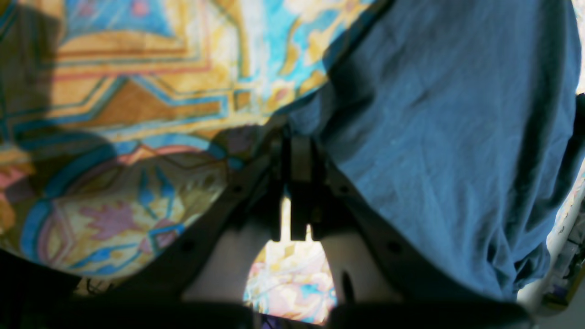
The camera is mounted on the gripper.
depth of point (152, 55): 3.1 in.
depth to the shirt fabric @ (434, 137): 6.4 in.
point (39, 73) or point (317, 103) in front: Point (39, 73).
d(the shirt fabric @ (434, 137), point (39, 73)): 7.4 in.
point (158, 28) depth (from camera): 3.0 in.
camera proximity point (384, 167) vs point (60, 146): Point (60, 146).
